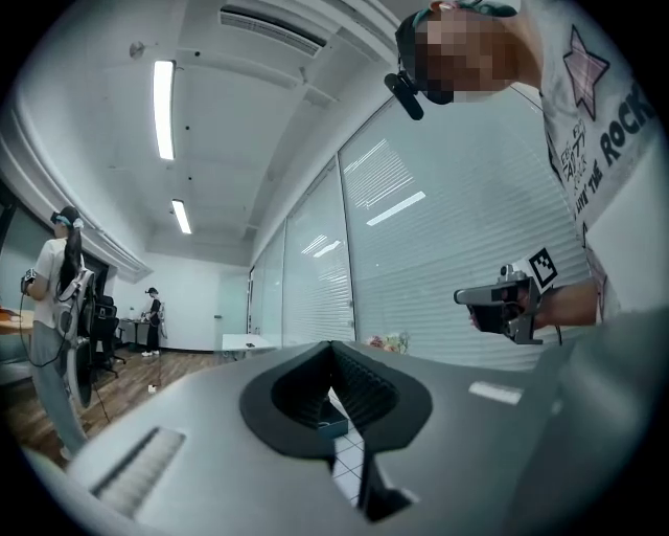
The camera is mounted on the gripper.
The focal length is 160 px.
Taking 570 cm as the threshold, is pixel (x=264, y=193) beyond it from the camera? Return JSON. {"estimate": false}
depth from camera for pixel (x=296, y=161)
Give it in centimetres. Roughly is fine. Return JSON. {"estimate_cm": 220}
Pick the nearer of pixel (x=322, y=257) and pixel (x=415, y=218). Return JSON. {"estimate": "pixel (x=415, y=218)"}
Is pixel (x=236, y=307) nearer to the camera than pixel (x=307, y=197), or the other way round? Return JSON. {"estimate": "pixel (x=307, y=197)"}
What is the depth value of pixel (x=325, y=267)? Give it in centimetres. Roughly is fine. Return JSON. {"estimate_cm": 108}
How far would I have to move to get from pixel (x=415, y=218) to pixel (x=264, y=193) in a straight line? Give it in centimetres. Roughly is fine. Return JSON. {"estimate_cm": 333}
